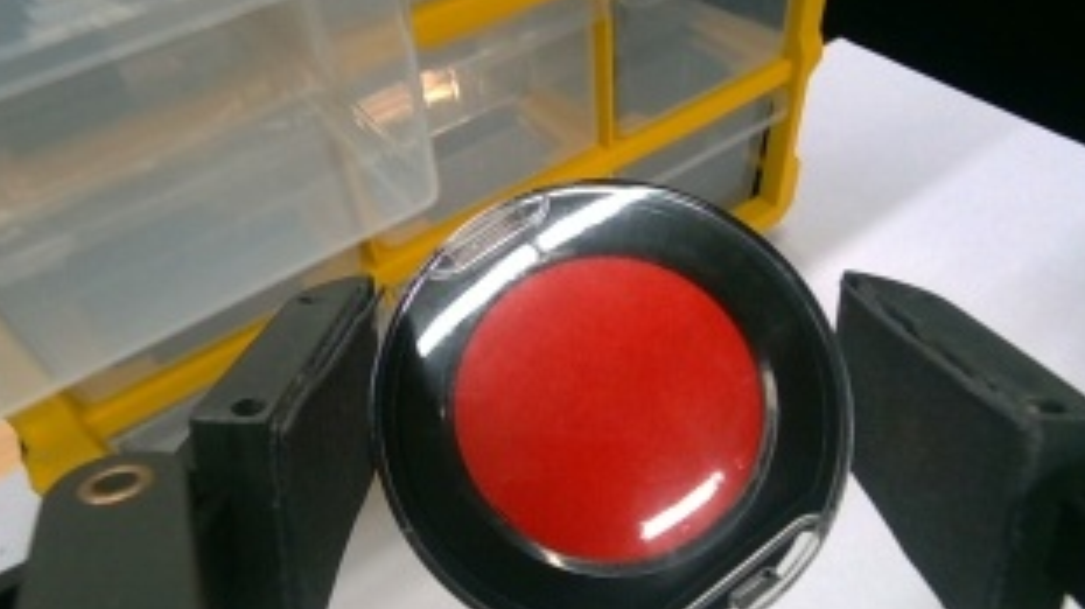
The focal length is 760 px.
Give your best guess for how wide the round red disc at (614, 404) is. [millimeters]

I'd put it at 32 mm.

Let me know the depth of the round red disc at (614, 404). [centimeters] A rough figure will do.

It's about 8 cm away.

